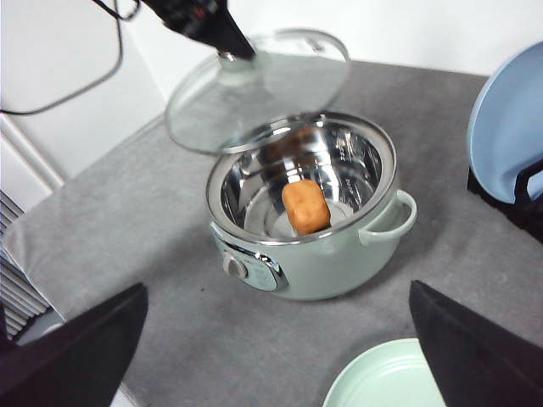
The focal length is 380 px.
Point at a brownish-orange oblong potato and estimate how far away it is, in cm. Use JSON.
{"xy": [302, 197], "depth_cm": 48.8}
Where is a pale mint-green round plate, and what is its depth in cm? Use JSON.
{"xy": [391, 375], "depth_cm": 40.1}
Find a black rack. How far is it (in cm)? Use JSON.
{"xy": [524, 212], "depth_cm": 47.8}
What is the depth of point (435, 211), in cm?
54.2
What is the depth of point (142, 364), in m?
0.493
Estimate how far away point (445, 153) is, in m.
0.615
